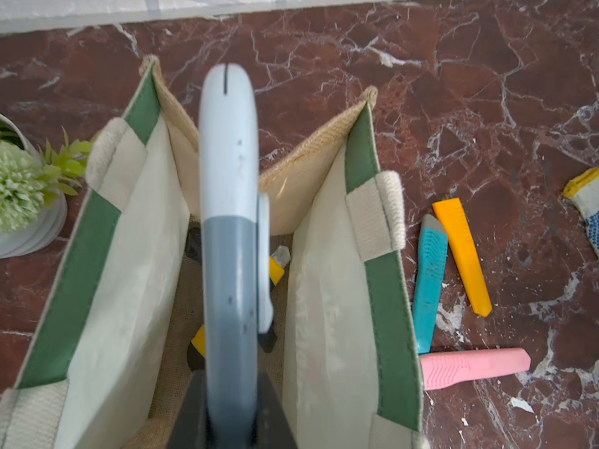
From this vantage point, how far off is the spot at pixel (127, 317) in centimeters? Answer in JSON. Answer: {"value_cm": 18.9}
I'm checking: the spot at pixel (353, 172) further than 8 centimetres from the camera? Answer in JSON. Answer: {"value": true}
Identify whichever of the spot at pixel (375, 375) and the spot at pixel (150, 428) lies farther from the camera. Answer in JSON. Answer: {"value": "spot at pixel (150, 428)"}
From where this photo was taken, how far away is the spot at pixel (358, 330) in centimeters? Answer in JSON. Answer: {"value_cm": 19.2}
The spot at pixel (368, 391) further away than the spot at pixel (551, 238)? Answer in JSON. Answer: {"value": false}
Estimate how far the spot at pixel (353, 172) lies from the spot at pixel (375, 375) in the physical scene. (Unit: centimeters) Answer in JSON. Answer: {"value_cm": 10.3}
